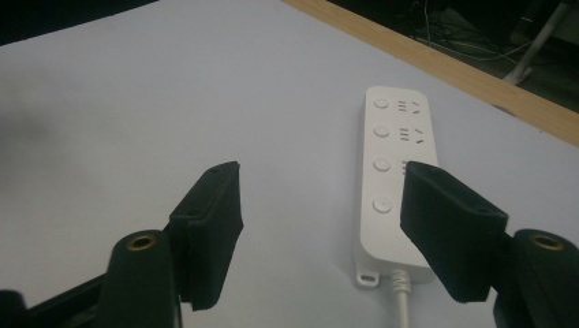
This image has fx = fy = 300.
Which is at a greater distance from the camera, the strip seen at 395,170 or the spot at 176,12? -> The spot at 176,12.
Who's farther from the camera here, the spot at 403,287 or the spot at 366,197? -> The spot at 366,197.
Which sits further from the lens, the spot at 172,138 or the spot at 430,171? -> The spot at 172,138.
